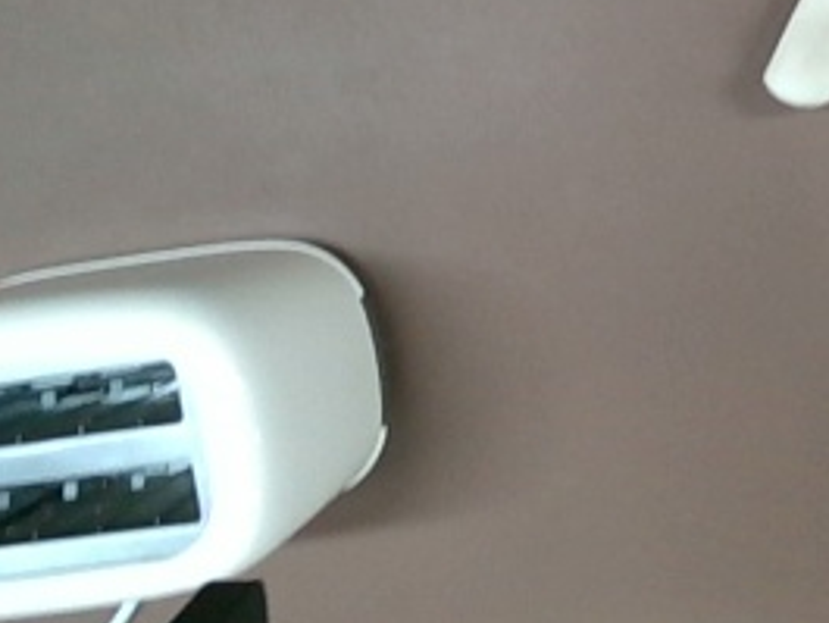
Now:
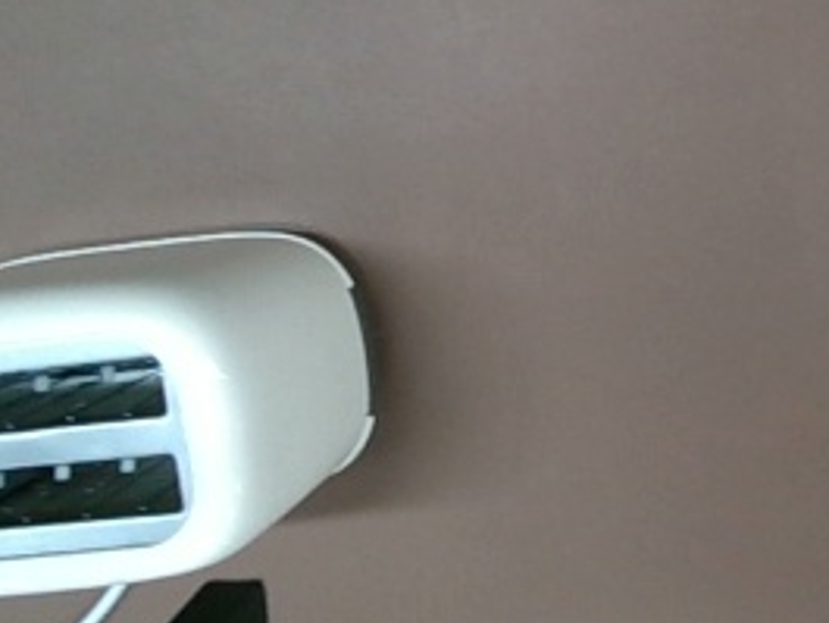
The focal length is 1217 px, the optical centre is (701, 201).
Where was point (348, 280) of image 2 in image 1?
[359, 289]
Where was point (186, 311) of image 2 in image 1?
[199, 319]
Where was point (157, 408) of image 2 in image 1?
[172, 416]
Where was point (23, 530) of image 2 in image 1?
[32, 546]
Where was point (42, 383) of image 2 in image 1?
[47, 400]
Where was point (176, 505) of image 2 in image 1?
[193, 515]
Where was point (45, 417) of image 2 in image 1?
[53, 431]
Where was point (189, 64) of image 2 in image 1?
[192, 74]
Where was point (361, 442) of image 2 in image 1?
[375, 454]
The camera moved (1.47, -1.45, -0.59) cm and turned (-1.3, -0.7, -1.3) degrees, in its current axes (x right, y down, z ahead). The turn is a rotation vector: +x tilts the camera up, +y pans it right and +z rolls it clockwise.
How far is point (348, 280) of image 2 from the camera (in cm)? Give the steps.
In image 1: (359, 289)
Lens distortion: small
With the camera's turn undone = (359, 289) rotated by (1.3, 0.7, 1.3) degrees = (374, 253)
Disparity in y = 253 - 280 = -27 px
Pixels from centre = 253 - 201 = 52 px
Depth = (focal length · move down - pixels from centre · move ahead) / disparity = (1217 · (-1.45) - 52 · (-0.59)) / (-27) = (-1764.65 - (-30.68)) / (-27) = -1733.97 / (-27) = 64.2 cm
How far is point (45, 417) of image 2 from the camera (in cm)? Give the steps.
In image 1: (53, 431)
Lens distortion: small
With the camera's turn undone = (53, 431) rotated by (1.3, 0.7, 1.3) degrees = (70, 387)
Disparity in y = 387 - 417 = -30 px
Pixels from centre = 387 - 201 = 186 px
Depth = (focal length · move down - pixels from centre · move ahead) / disparity = (1217 · (-1.45) - 186 · (-0.59)) / (-30) = (-1764.65 - (-109.74)) / (-30) = -1654.91 / (-30) = 55.2 cm
